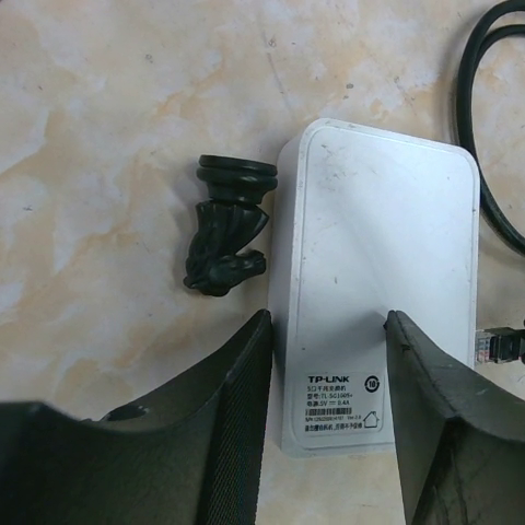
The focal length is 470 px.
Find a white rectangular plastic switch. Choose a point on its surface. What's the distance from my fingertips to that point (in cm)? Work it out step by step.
Where the fingertips would meet: at (331, 324), depth: about 14.9 cm
White rectangular plastic switch: at (376, 194), depth: about 15.0 cm
Ahead = object depth - fingertip depth = 15.0 - 14.9 = 0.1 cm
Right of the fingertips: about 1.4 cm
Down from the fingertips: about -4.1 cm
Total distance = sqrt(ahead^2 + right^2 + down^2) = sqrt(0.1^2 + 1.4^2 + (-4.1)^2) = 4.3 cm
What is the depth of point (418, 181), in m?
0.157
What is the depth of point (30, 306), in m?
0.127
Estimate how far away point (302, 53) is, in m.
0.168
